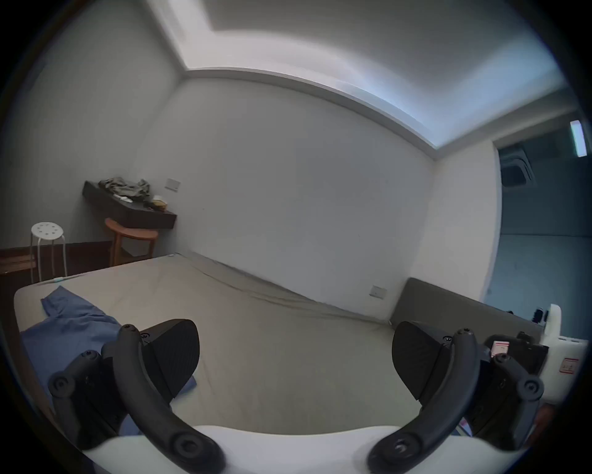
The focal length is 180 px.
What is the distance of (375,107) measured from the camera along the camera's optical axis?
1.280 meters

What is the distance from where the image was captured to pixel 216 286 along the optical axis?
0.890m

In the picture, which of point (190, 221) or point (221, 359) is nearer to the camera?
point (221, 359)

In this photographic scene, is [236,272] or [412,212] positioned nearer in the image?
[236,272]

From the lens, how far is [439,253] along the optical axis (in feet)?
4.120

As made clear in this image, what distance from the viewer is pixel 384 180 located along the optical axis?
146.7 centimetres

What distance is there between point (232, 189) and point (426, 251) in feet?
6.309

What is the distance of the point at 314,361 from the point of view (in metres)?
0.658

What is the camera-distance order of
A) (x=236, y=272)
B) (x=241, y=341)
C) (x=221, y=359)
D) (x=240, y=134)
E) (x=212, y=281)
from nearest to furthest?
(x=221, y=359), (x=241, y=341), (x=212, y=281), (x=236, y=272), (x=240, y=134)

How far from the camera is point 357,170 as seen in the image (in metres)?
1.445

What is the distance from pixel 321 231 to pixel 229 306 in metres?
0.944

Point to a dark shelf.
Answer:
(129, 208)

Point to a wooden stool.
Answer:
(134, 233)

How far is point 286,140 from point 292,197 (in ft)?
1.716

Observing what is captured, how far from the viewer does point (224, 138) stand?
136.0 cm

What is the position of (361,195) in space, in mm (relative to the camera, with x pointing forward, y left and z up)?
(1459, -577, 375)

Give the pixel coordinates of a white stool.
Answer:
[48,234]

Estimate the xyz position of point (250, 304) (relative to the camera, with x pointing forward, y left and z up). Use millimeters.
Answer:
(907, 255, -372)

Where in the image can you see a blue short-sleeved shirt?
(74, 324)

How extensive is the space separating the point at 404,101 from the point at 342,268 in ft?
6.508

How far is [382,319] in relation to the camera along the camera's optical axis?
60.09 inches
